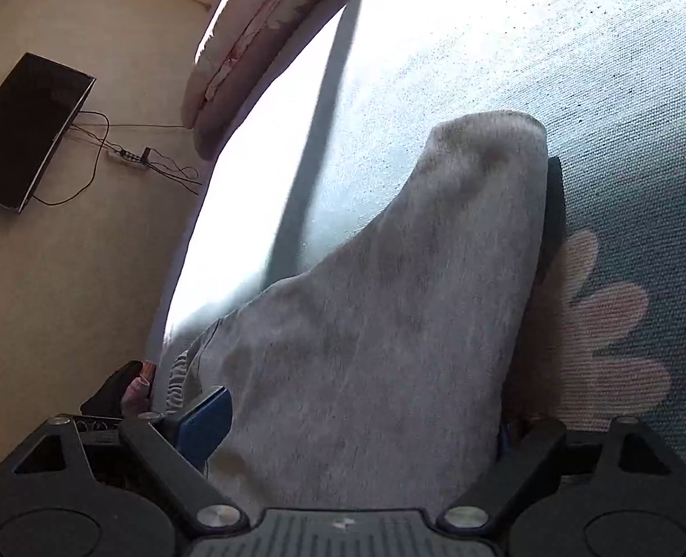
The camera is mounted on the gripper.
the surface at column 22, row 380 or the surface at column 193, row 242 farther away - the surface at column 22, row 380
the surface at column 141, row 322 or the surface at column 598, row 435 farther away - the surface at column 141, row 322
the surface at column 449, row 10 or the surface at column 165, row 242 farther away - the surface at column 165, row 242
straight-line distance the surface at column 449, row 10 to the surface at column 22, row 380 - 1.75 m
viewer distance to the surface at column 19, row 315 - 1.29 m
